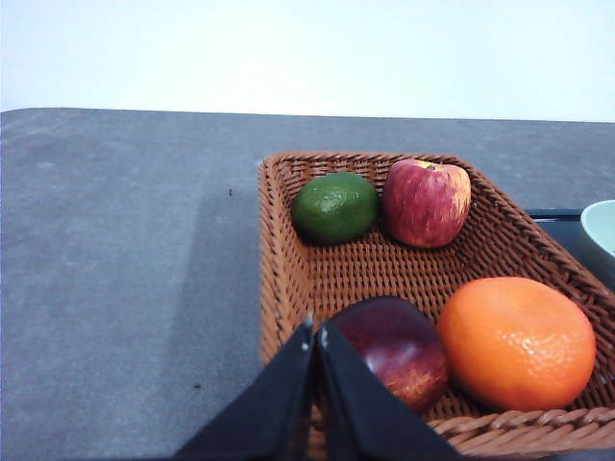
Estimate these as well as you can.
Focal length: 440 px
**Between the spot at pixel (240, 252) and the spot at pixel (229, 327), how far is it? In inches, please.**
3.6 in

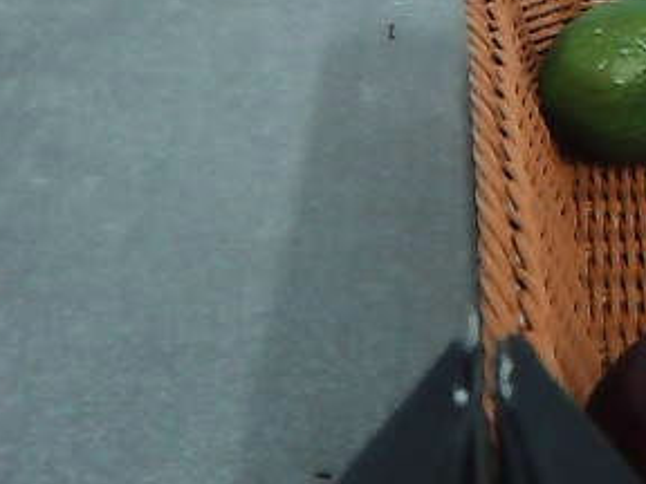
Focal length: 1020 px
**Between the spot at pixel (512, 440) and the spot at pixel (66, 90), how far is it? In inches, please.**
14.1 in

